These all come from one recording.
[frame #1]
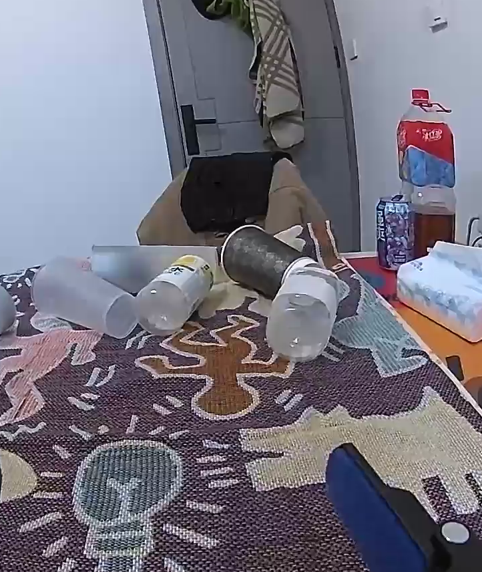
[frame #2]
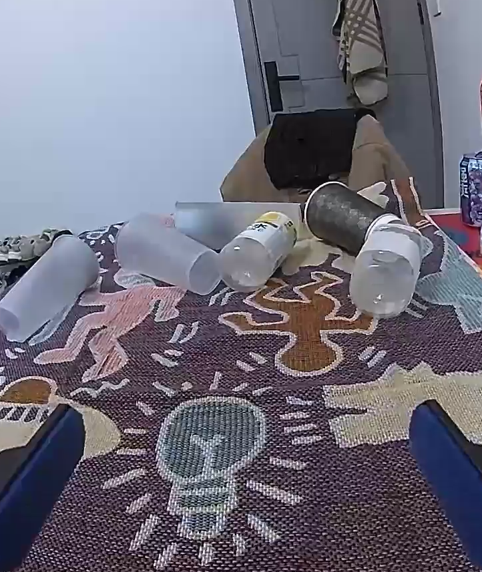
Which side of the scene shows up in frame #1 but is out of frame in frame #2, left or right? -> right
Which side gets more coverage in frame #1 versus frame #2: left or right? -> right
